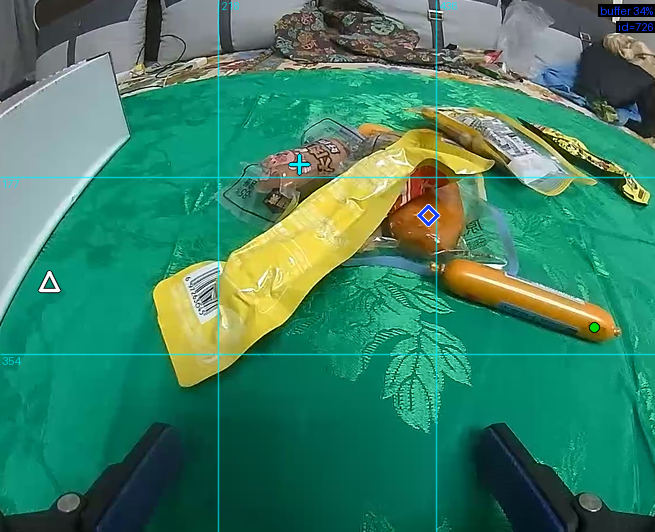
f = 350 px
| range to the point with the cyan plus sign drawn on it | 178 mm. |
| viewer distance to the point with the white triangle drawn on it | 158 mm. |
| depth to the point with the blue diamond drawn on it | 157 mm. |
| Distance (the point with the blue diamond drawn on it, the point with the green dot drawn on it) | 94 mm. |
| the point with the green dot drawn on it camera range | 123 mm. |
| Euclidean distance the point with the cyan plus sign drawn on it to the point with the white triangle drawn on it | 159 mm. |
